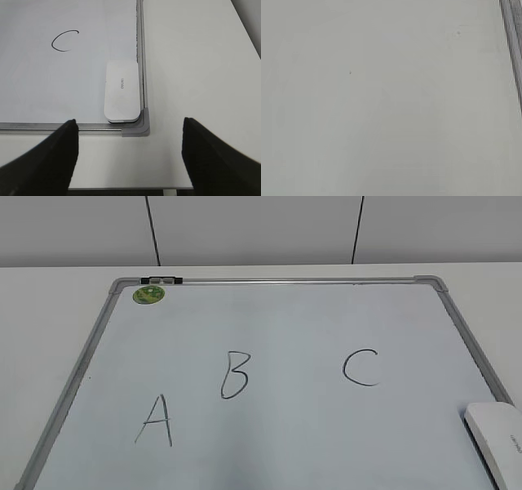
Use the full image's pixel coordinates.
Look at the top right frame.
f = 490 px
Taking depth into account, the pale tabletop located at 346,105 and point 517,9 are 201 mm apart.
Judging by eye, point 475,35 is 498 mm from the camera.
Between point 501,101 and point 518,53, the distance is 57 mm.
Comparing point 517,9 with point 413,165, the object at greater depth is point 517,9.
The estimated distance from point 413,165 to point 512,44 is 161 mm.
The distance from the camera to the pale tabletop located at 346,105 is 471 mm.
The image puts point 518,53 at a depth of 461 mm.
